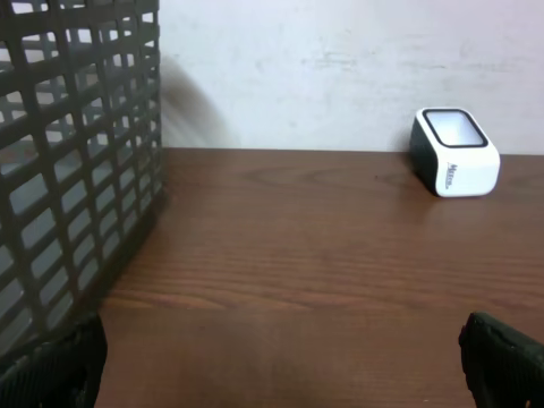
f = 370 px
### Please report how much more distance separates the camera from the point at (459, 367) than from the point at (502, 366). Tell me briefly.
Just about 19.7 centimetres.

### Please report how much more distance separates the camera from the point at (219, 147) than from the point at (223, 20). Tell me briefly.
Just about 10.0 centimetres.

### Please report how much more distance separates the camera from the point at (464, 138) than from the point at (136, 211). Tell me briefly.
Just about 13.3 centimetres.

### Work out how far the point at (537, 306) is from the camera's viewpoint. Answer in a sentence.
The depth is 32.6 centimetres.

